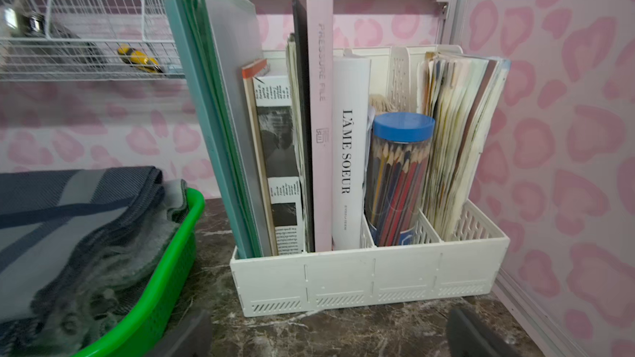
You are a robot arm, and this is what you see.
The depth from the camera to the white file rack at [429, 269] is 30.0 cm.
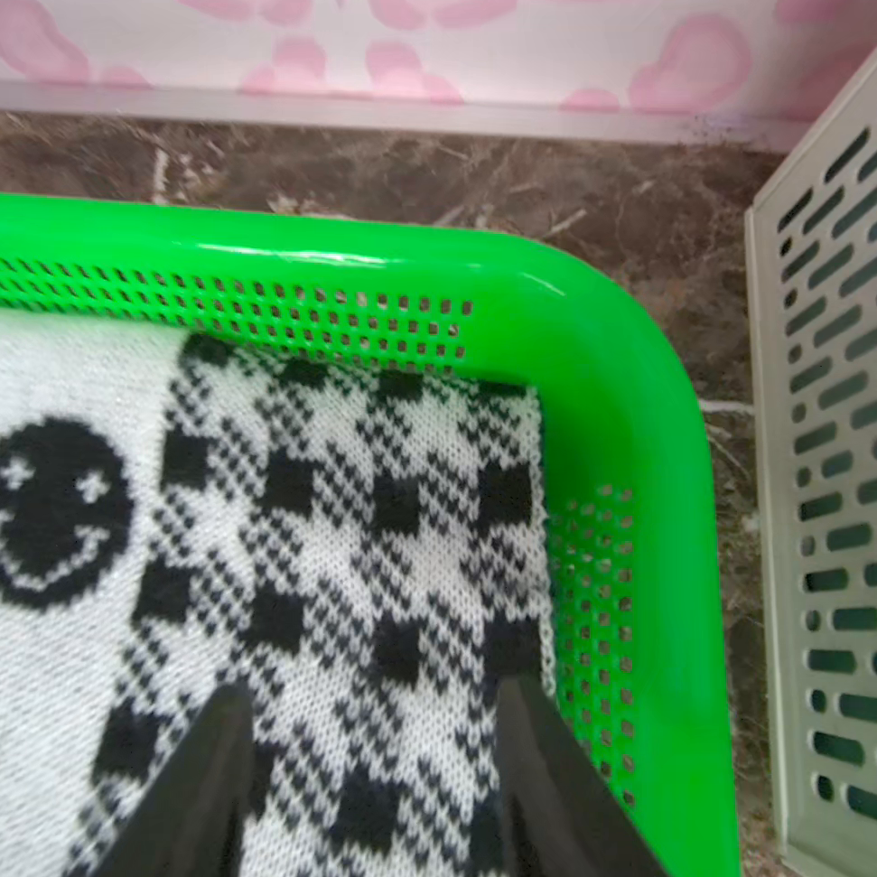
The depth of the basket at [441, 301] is 20.4 cm.
